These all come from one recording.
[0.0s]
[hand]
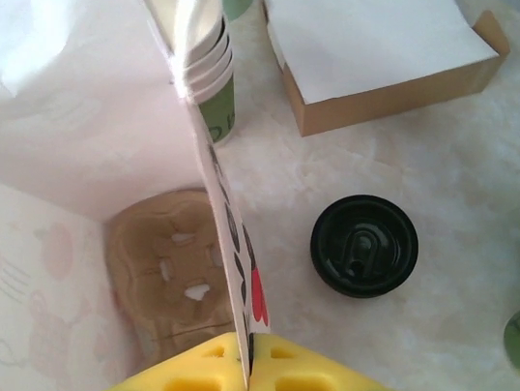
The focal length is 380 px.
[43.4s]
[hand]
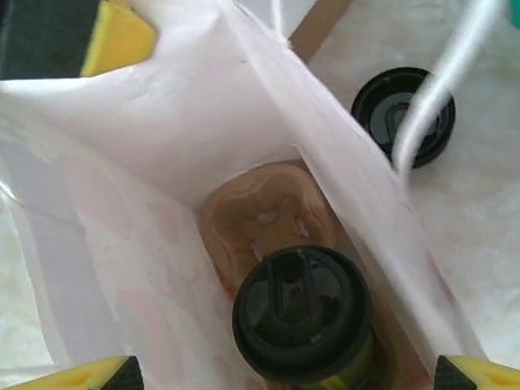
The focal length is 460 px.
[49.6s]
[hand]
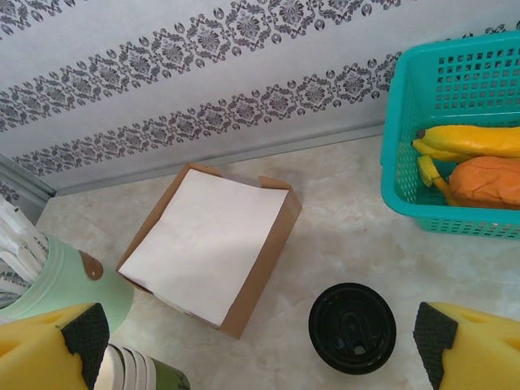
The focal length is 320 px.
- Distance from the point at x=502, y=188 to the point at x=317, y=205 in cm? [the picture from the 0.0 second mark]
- Around 18.1 cm
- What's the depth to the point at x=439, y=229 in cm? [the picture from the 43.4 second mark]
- Around 38.9 cm
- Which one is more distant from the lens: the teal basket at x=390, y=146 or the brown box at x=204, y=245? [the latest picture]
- The brown box
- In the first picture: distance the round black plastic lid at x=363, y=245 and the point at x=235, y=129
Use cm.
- Around 19.1 cm
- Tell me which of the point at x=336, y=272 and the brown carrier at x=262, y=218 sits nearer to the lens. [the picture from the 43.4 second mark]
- The point at x=336, y=272
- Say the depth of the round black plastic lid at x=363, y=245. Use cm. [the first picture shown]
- Around 34.2 cm
